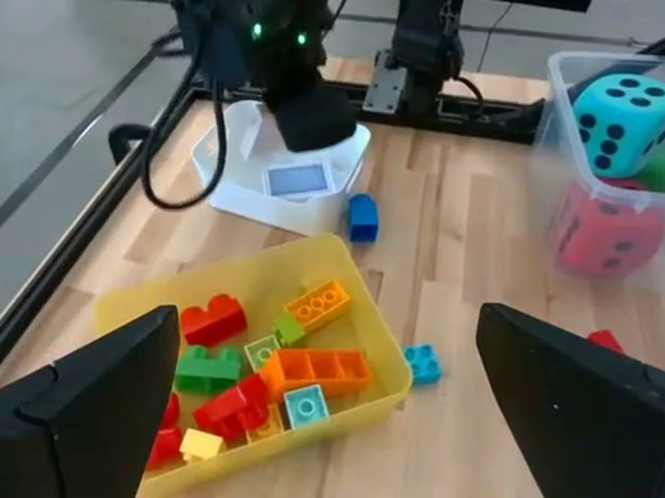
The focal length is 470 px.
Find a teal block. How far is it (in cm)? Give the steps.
Location: (306, 404)
Edges: (288, 411), (324, 401)
Span in pixels = sqrt((324 - 288)^2 + (411 - 401)^2) = 37 px
Real span ≈ 3.2 cm
Distance from the camera = focal length * real span / span in pixels = 470 * 3.2 / 37 = 40.6 cm
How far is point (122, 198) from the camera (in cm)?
64.6
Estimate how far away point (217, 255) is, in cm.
57.1
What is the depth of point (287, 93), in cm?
40.8
